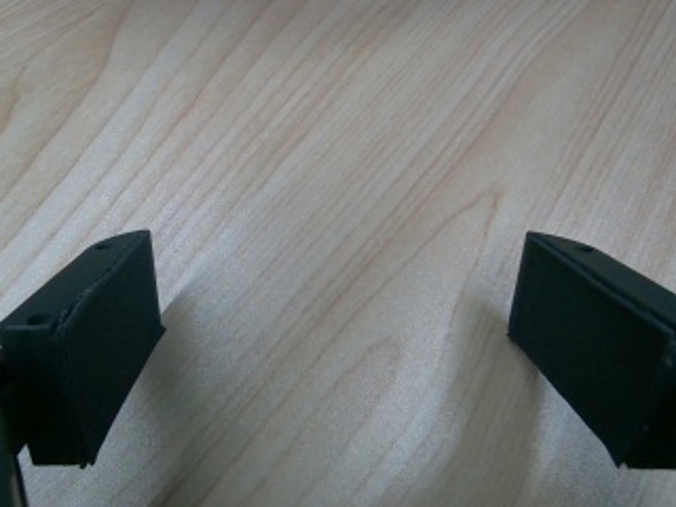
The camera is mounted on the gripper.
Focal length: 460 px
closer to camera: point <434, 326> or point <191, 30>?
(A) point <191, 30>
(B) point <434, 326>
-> B
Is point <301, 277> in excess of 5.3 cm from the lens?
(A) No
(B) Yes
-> B
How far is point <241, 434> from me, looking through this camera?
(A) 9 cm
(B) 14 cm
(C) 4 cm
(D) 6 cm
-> A
